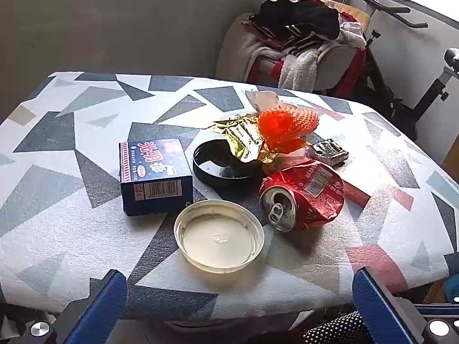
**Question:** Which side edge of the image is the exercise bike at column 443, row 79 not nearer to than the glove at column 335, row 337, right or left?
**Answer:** left

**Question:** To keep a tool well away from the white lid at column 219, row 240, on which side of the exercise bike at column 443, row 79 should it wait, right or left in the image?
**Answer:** right

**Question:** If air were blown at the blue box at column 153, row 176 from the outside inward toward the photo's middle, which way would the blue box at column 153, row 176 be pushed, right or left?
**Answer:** right

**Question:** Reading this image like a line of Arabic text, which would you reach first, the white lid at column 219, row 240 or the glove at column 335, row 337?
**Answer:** the glove

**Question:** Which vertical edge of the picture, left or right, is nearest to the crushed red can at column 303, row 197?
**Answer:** right

